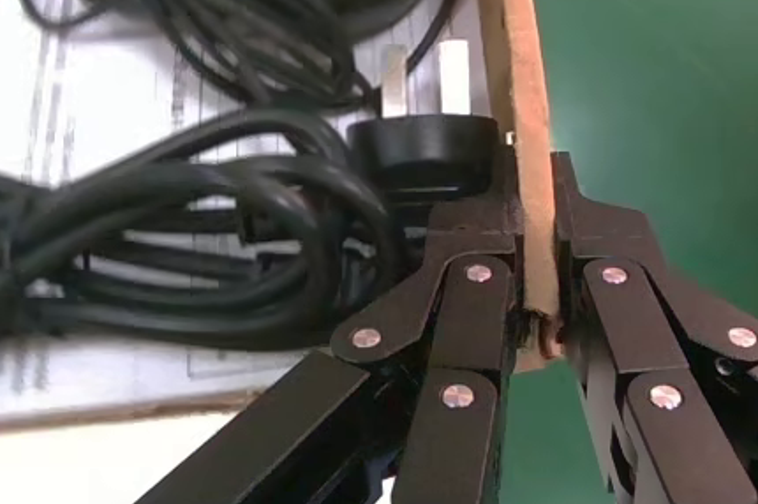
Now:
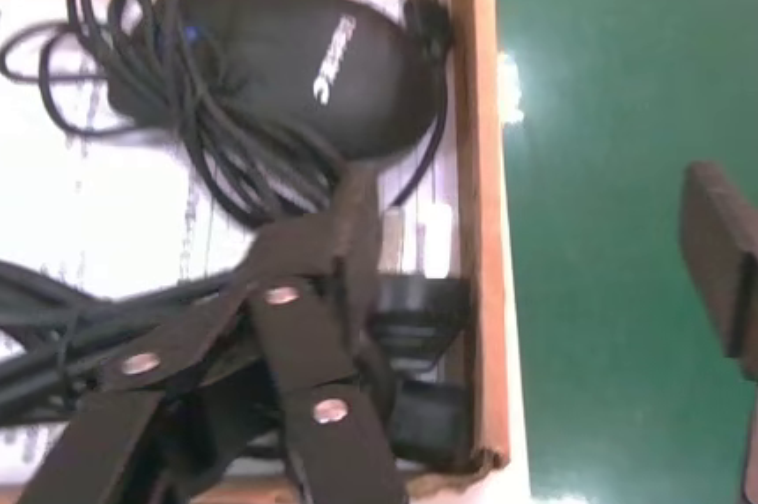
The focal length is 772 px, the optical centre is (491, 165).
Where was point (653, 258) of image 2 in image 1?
hidden
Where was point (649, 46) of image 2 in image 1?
[640, 154]
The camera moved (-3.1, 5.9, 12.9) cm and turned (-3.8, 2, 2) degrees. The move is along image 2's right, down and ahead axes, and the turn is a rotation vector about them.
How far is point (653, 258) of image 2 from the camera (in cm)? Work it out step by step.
In image 1: hidden, so can't triangulate
Depth ≈ 93.5 cm
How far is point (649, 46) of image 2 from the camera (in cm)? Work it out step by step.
In image 1: (640, 154)
Lens distortion: small
With the camera's turn undone = (640, 154) rotated by (3.8, -2, -2) degrees = (611, 98)
Disparity in y = 98 - 46 = 52 px
Pixels from centre = 98 - 165 = -67 px
Depth = (focal length * move down - pixels from centre * move ahead) / disparity = (772 * 5.9 - (-67) * 12.9) / 52 = (4554.8 - (-864.3)) / 52 = 5419.1 / 52 = 104.2 cm
